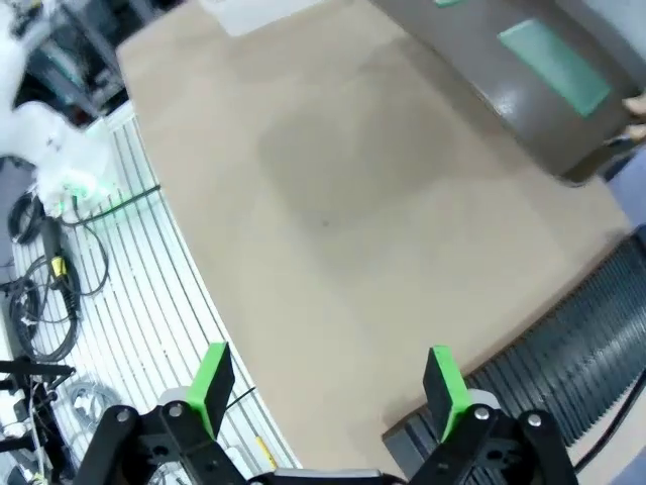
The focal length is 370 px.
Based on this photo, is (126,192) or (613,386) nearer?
(613,386)

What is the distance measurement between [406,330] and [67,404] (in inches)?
28.08

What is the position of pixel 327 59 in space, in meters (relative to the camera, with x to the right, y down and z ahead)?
(0.008, -0.315, 0.543)

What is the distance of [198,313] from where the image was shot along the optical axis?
61.5cm

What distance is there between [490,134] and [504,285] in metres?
0.222

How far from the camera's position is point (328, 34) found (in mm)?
556

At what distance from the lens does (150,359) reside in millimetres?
607

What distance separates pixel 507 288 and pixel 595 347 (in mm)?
157

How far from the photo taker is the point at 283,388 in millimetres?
439

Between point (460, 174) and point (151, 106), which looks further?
point (151, 106)

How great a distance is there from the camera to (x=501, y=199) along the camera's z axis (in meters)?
0.457

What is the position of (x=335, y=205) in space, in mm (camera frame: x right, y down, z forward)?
(17, -60, 484)

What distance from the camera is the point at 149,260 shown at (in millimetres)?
652

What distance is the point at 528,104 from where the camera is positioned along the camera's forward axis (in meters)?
0.266

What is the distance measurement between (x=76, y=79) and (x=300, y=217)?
6.057 ft

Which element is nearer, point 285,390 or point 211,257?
point 285,390

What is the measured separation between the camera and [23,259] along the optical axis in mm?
697

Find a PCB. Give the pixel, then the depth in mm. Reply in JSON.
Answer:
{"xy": [554, 57], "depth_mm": 277}
